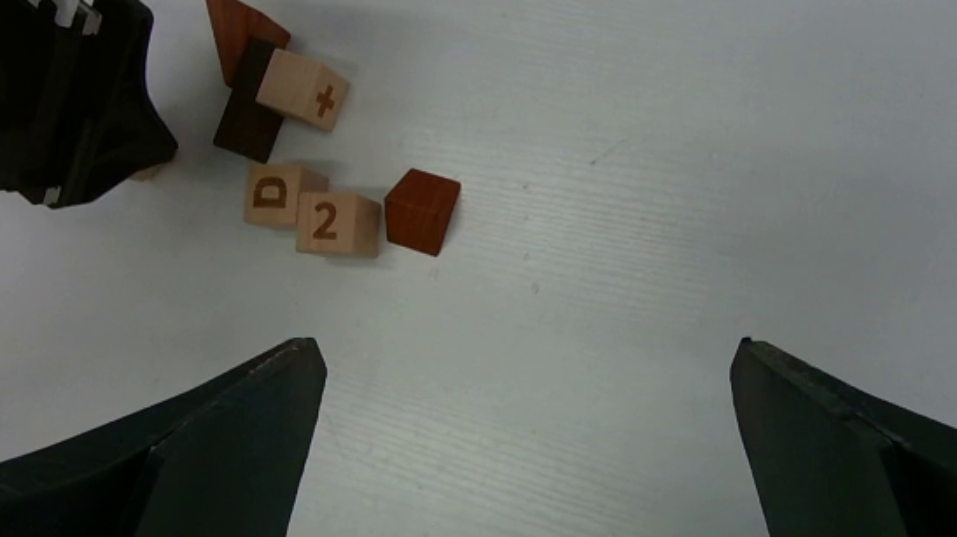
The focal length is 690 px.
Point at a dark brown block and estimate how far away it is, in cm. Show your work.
Position in the image: (420, 203)
Opposite edges: (406, 245), (430, 174)
Apparent span = sqrt((430 - 406)^2 + (245 - 174)^2) = 75 px
Physical span: about 3.8 cm
Distance from the camera = focal length * physical span / apparent span = 690 * 3.8 / 75 = 35.0 cm
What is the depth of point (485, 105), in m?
0.353
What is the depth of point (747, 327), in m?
0.320
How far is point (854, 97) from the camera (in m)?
0.319
